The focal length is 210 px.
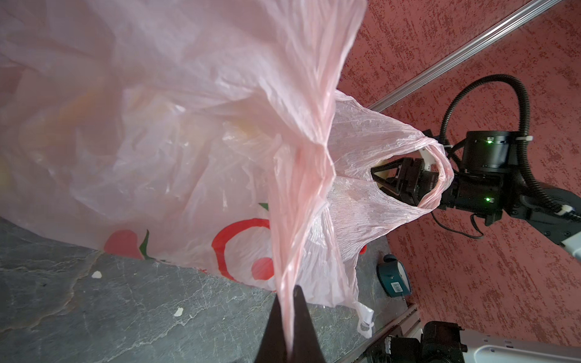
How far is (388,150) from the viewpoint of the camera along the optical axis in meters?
0.240

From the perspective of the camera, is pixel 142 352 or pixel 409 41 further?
pixel 409 41

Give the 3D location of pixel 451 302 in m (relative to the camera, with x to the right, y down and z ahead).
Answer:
(0.504, 0.356, 0.655)

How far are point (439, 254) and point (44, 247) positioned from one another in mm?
893

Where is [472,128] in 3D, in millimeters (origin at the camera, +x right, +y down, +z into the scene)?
(615, -167, 703)

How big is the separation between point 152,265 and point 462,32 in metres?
1.018

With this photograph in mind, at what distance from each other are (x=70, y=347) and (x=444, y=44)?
1.061 m

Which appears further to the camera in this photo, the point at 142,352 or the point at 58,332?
the point at 142,352

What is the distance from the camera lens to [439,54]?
2.472 ft

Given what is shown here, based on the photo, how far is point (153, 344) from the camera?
188mm

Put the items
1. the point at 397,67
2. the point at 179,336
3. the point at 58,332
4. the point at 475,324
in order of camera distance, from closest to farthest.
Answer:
the point at 58,332 < the point at 179,336 < the point at 475,324 < the point at 397,67

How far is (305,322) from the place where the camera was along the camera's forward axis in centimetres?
7.3

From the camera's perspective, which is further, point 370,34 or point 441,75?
point 441,75

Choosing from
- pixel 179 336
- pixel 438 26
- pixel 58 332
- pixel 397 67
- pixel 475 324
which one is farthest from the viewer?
pixel 397 67

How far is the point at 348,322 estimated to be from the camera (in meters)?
0.412

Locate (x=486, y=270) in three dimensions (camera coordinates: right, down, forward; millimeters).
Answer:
(579, 247, 618)

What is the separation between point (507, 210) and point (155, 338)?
0.490 meters

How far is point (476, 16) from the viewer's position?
64.8 centimetres

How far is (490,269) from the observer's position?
2.009 feet

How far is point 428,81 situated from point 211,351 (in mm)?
1019

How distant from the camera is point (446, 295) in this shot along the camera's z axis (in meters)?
0.665

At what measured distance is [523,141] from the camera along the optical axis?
1.013ft

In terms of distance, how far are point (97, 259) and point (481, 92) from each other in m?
1.030
